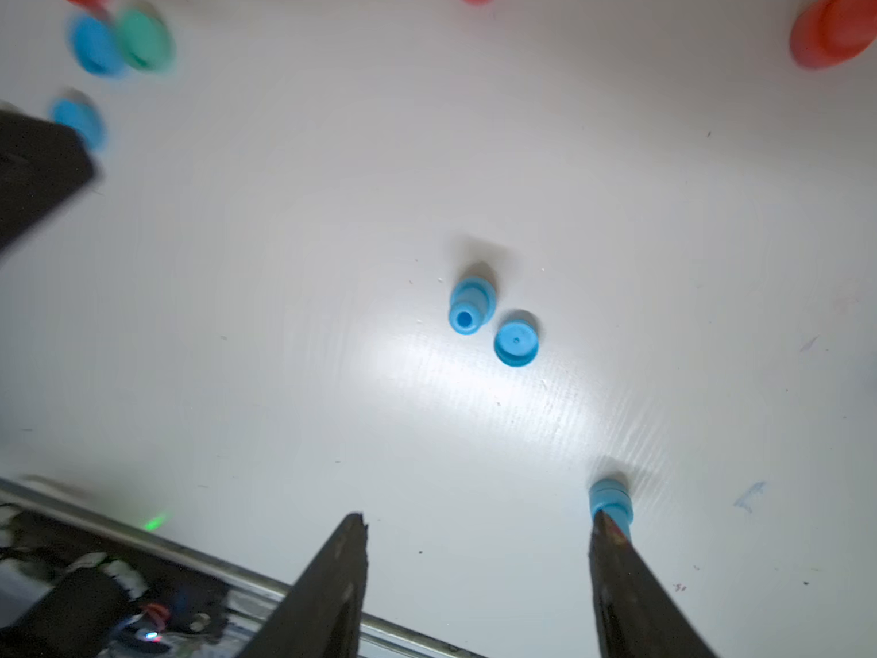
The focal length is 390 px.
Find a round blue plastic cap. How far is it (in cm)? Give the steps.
Position in the image: (516, 338)
Endpoints: (516, 319), (516, 366)
Size in the image = 366 − 319 = 47 px
Actual size ≈ 2.7 cm
Distance = focal length × actual size ÷ size in the image = 390 × 2.7 ÷ 47 = 22.4 cm
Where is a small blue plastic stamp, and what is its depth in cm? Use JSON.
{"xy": [474, 293], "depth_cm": 21.4}
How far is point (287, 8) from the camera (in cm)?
19.6
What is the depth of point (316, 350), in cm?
25.4
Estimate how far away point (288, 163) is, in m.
0.22
